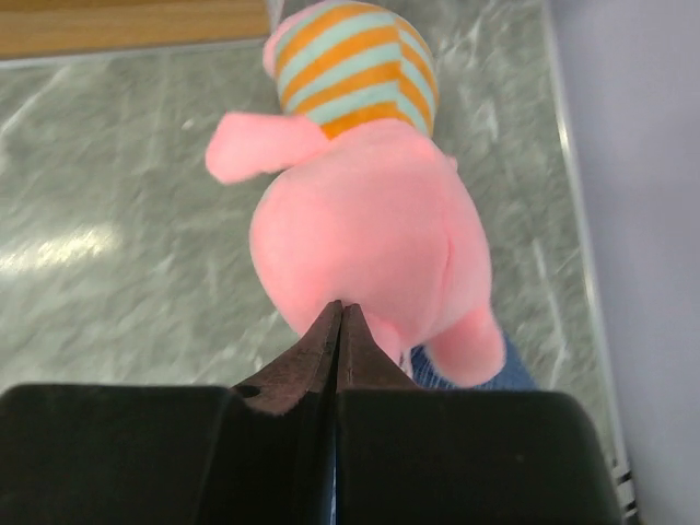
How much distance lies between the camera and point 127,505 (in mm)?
29

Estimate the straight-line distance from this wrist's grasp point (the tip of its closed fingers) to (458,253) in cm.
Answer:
5.3

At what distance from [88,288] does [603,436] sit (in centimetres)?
41.1

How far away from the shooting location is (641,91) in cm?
31.0

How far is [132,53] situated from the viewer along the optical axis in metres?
0.244

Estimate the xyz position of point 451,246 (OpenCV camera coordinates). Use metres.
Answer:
(0.036, -0.005, 0.167)

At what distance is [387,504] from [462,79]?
1.051 ft

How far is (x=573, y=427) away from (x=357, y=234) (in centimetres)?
12.9

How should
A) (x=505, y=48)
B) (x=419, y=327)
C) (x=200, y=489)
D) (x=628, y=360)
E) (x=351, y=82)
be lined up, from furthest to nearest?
(x=628, y=360) > (x=505, y=48) > (x=351, y=82) > (x=419, y=327) > (x=200, y=489)

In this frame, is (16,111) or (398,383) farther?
(16,111)

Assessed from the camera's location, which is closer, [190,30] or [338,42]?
[338,42]

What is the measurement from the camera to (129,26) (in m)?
0.236

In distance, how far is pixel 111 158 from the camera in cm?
24.4

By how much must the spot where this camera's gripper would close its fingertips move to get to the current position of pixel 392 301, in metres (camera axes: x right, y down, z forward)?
(0.018, -0.003, 0.009)

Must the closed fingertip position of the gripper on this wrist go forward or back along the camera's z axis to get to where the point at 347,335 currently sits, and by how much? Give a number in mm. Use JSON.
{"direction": "back", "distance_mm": 38}

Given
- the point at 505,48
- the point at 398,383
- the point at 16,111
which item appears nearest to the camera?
the point at 398,383

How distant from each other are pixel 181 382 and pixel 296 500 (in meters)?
0.225

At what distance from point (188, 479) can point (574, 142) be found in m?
0.418

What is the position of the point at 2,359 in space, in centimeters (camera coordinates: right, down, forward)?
(-19.6, 5.5, 23.4)

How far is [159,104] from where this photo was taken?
0.819ft

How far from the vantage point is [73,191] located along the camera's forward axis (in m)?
0.240

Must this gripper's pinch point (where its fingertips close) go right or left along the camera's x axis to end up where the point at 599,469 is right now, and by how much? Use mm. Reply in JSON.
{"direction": "right", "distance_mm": 23}

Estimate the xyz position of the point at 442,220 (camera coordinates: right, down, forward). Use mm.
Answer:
(32, -15, 166)

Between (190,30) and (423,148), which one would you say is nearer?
(423,148)

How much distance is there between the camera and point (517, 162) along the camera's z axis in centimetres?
32.2

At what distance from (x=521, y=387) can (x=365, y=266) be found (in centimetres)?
17.4

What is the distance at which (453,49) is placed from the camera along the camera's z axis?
302 mm
